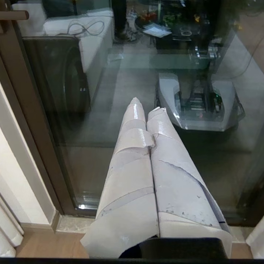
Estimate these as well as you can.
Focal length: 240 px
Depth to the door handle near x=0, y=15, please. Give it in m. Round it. 0.47 meters
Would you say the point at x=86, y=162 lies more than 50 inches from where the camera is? nope
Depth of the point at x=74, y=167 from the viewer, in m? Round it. 0.93 meters
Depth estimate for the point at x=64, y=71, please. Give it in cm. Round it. 62 centimeters
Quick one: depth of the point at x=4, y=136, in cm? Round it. 64 centimeters
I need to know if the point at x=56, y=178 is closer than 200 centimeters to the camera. yep
